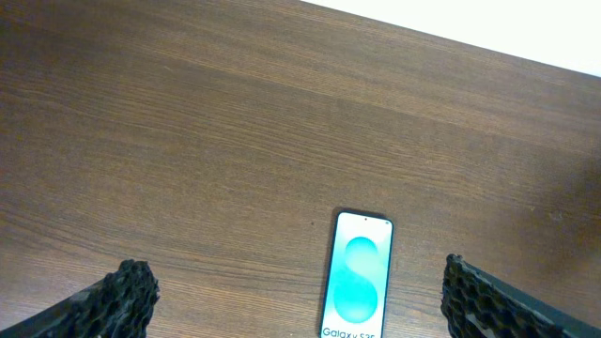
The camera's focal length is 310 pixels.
lens-to-phone distance:
0.38 meters
the phone lateral position vs fingertips:
0.07 meters right
